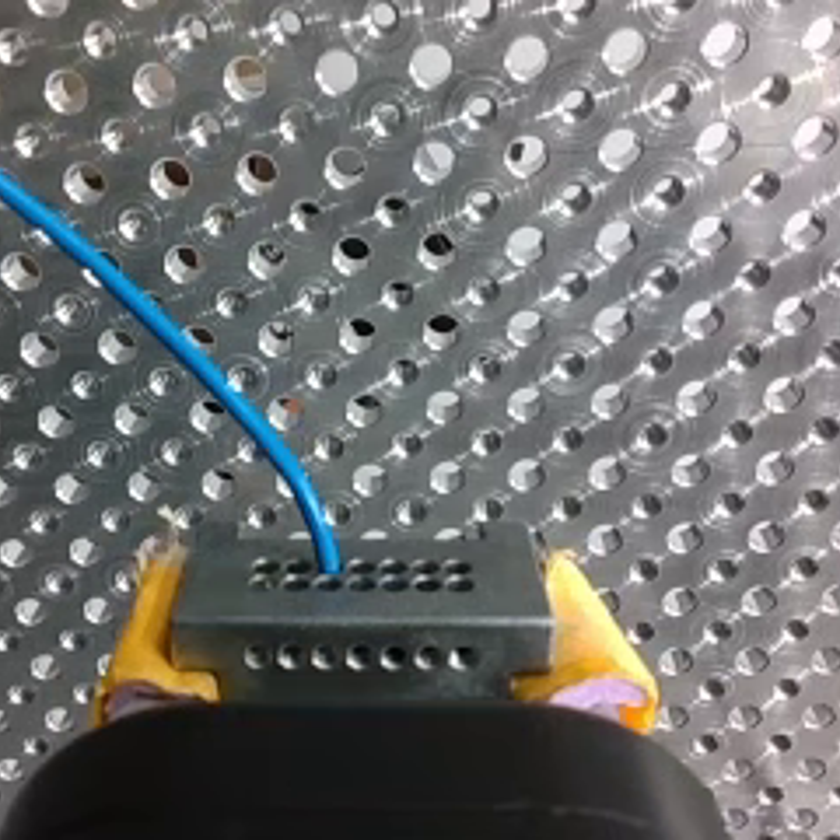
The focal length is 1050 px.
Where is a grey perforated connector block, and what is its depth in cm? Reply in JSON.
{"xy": [414, 628], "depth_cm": 11.1}
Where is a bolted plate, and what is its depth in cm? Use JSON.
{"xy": [614, 264], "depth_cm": 24.1}
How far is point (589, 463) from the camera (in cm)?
26.6
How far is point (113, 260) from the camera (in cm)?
25.3
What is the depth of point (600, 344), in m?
0.25
